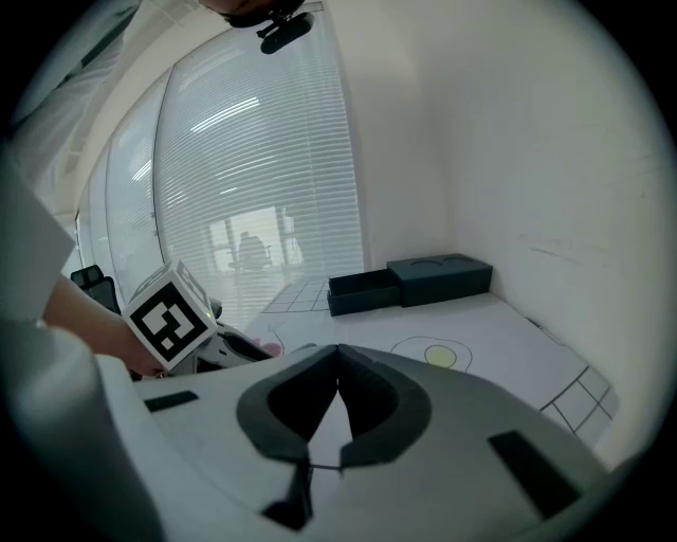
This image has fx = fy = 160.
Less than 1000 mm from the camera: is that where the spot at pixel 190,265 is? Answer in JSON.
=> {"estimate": true}
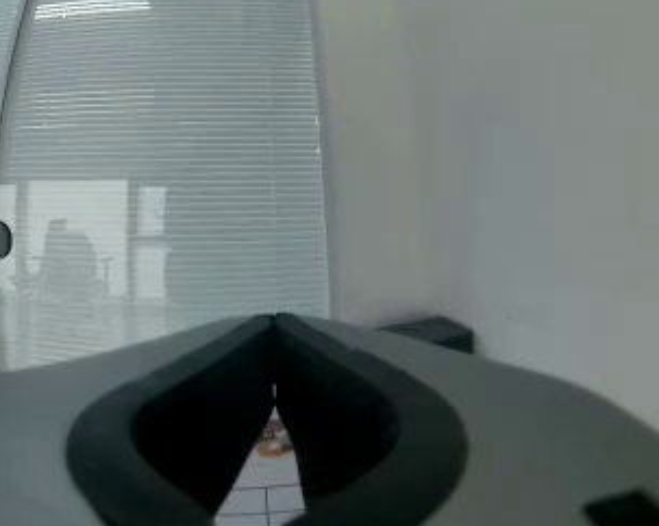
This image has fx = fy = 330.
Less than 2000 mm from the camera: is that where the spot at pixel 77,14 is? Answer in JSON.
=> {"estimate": true}
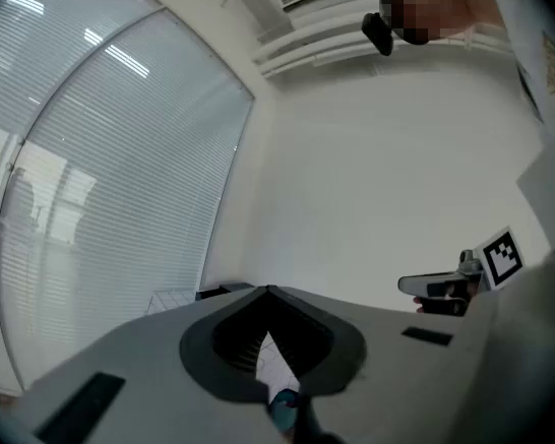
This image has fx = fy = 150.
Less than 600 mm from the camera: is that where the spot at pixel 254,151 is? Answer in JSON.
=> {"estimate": false}
